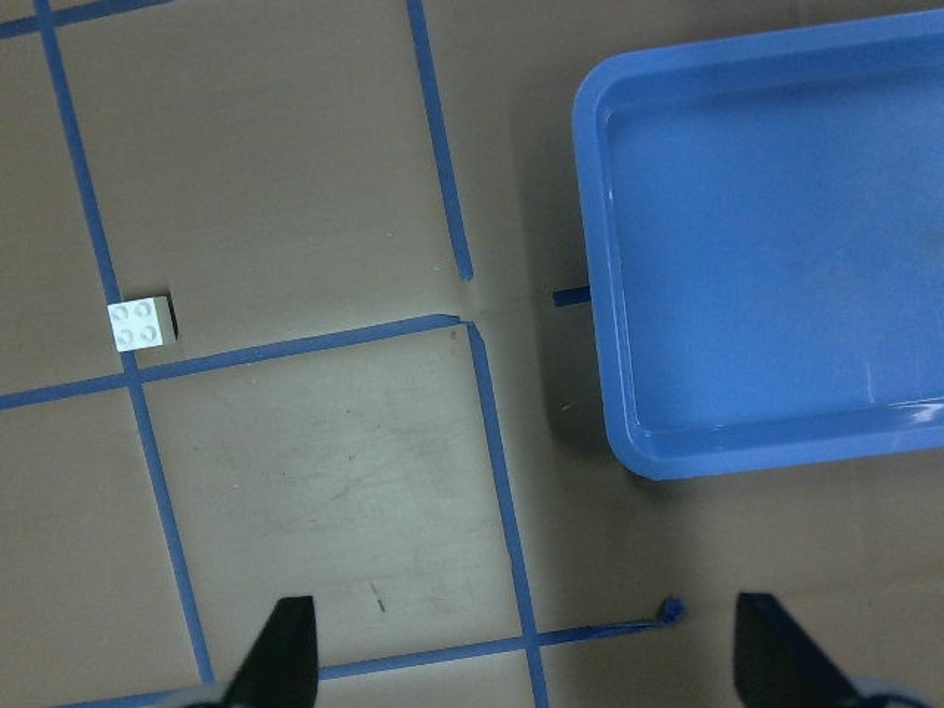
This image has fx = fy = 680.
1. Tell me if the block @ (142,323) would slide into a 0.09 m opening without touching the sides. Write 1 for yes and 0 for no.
1
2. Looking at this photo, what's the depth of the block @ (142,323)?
0.472 m.
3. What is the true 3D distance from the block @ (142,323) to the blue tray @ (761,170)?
0.430 m.
